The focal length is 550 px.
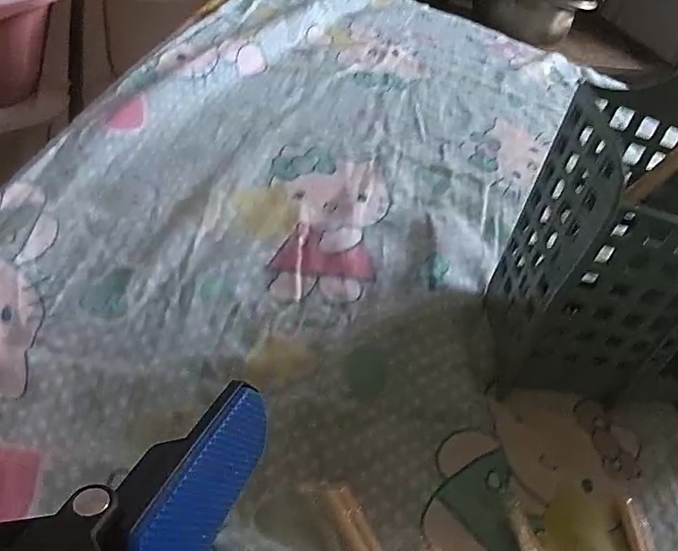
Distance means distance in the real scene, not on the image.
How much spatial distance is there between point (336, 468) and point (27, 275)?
0.15 m

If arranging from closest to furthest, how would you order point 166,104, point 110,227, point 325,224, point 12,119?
point 110,227 < point 325,224 < point 166,104 < point 12,119

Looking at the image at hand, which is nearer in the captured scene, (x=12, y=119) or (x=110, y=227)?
(x=110, y=227)

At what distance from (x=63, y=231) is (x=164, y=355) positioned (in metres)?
0.08

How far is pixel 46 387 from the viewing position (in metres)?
0.19

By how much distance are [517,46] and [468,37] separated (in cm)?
6.8

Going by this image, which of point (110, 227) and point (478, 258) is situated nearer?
point (110, 227)

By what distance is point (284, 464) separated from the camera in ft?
0.62

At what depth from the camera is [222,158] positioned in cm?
29.8

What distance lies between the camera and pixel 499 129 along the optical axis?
0.40 m

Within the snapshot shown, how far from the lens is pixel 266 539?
0.17 meters

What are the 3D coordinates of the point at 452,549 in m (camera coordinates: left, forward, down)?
(-0.035, 0.176, 0.098)

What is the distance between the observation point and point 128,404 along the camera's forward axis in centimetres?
19.1

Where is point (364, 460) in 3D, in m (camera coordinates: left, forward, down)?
(-0.007, 0.196, 0.068)

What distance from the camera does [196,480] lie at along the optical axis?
8.8 cm

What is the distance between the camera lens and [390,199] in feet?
1.00

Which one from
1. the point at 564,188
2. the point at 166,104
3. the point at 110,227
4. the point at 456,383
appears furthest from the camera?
the point at 166,104

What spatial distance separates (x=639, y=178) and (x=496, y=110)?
0.22m

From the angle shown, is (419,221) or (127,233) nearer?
(127,233)

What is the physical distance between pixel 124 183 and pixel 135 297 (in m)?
0.07

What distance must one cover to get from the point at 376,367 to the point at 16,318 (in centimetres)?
15.4

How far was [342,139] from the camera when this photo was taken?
0.34 m

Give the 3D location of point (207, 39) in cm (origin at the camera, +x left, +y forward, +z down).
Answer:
(10.7, 38.1, -17.1)
